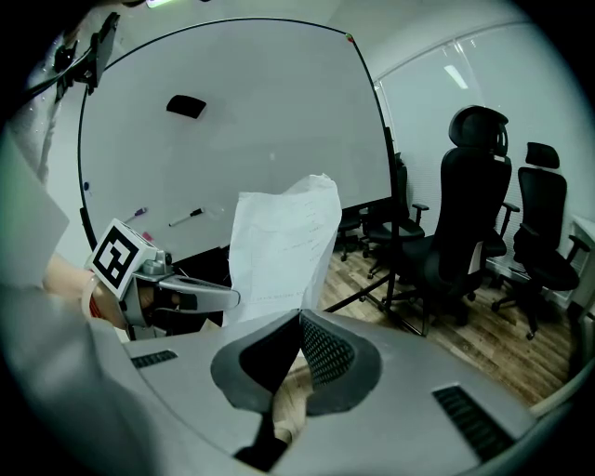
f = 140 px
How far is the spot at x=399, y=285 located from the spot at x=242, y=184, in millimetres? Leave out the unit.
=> 1522
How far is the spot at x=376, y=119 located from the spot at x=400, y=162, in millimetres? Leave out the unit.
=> 1440
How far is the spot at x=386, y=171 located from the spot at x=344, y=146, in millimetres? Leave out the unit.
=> 245
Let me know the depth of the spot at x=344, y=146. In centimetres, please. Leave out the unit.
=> 43.1
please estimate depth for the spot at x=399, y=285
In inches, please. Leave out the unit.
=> 46.2
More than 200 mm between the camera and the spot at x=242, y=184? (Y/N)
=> Y.
